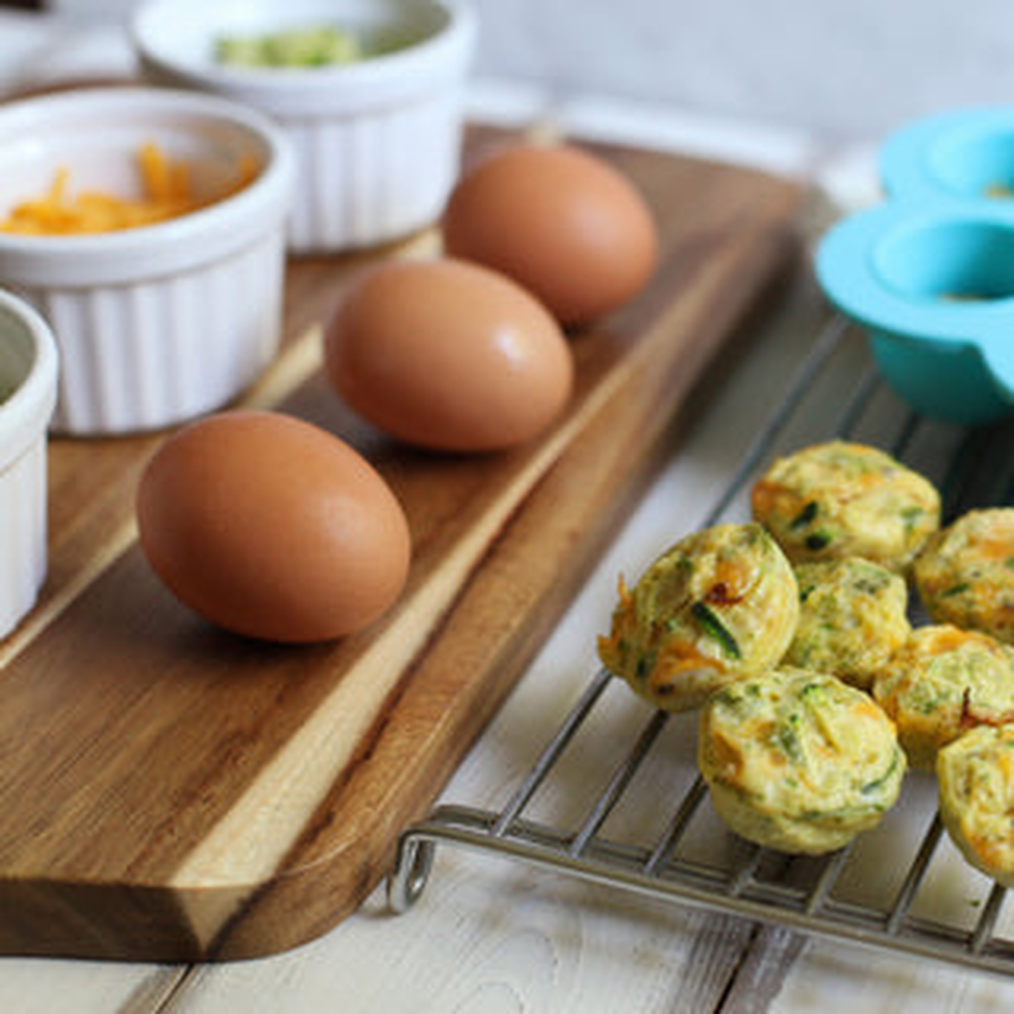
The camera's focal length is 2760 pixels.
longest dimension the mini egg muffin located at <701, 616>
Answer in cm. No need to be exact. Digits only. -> 4
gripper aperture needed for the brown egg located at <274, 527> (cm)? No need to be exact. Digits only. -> 4
